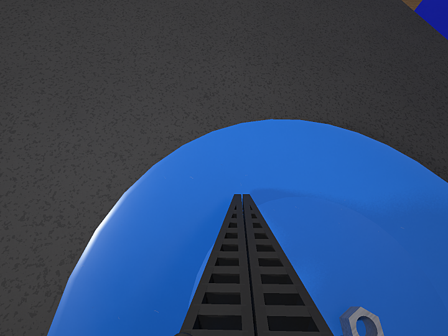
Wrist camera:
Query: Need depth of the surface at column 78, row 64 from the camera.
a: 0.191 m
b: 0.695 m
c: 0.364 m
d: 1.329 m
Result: a
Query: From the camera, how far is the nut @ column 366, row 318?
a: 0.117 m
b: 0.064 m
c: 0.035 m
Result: a
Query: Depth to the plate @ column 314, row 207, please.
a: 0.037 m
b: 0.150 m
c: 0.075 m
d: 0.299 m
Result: b
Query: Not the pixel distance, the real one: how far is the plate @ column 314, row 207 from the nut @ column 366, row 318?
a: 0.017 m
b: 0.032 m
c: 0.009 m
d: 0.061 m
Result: d
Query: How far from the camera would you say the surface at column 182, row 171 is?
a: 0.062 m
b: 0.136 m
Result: b
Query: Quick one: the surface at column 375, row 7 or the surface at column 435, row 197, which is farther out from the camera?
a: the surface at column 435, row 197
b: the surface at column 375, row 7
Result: b
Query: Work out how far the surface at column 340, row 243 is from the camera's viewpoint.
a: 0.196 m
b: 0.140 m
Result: b
